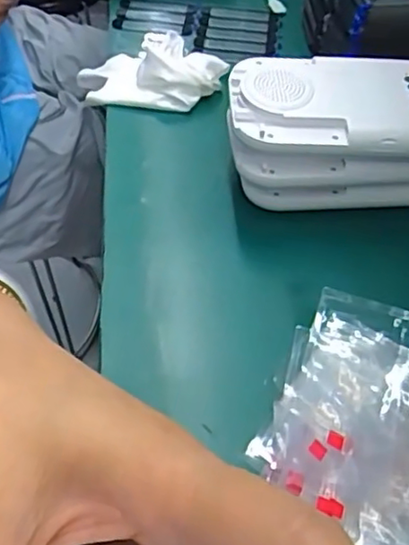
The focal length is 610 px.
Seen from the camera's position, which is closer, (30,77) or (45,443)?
(45,443)

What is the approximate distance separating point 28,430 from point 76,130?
704 mm

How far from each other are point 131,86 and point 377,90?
0.715ft

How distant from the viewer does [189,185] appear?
477 mm

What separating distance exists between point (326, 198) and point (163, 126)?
0.164 meters

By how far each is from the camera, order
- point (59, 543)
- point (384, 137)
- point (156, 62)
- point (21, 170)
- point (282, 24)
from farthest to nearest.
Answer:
point (21, 170)
point (282, 24)
point (156, 62)
point (384, 137)
point (59, 543)

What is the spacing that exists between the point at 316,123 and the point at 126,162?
161 mm

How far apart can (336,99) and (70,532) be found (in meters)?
0.351

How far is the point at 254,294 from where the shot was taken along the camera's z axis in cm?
44.3

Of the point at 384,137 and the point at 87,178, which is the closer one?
the point at 384,137

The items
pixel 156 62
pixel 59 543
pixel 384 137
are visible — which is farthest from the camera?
pixel 156 62

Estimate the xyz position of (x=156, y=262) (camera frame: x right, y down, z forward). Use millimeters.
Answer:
(-36, -8, 456)

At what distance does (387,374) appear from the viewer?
0.363m

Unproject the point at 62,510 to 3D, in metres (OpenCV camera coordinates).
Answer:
(-0.031, 0.052, 0.136)

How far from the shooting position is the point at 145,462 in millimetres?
135

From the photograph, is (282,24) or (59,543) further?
(282,24)

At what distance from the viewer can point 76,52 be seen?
2.605 feet

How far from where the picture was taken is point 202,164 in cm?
48.6

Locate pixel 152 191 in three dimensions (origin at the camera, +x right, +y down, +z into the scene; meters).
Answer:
(-0.041, -0.063, 0.471)

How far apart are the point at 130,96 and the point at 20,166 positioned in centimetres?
30.1

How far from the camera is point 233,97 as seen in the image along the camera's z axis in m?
0.422

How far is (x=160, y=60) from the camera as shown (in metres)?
0.523

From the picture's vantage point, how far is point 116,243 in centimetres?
45.7
